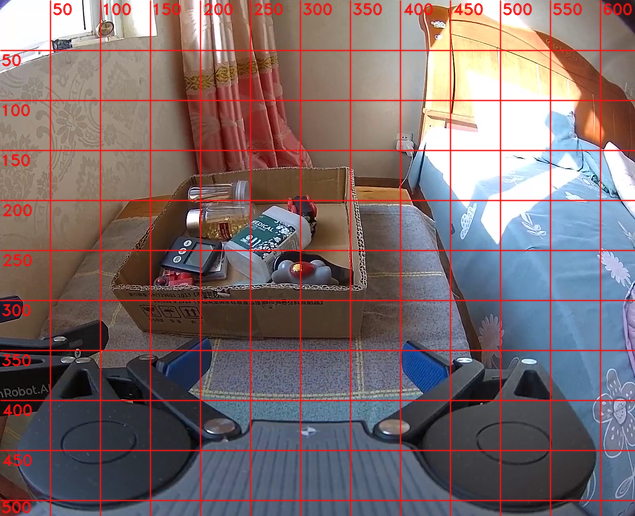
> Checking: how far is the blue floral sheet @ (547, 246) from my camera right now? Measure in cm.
54.7 cm
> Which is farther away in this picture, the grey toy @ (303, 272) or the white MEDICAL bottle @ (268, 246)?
the white MEDICAL bottle
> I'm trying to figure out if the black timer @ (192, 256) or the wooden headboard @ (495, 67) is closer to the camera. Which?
the black timer
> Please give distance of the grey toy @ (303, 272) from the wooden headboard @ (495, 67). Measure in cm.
145.5 cm
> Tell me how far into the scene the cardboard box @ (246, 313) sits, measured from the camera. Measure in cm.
26.5 cm
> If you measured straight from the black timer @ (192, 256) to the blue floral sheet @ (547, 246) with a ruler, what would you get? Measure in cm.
76.0 cm
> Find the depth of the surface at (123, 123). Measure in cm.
49.4 cm
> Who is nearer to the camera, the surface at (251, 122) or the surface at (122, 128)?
the surface at (122, 128)
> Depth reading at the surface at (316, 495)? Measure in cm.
3.8 cm
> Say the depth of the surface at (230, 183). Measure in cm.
41.3 cm
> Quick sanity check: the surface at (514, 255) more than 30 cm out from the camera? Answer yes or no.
yes
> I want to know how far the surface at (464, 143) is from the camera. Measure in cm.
99.2 cm
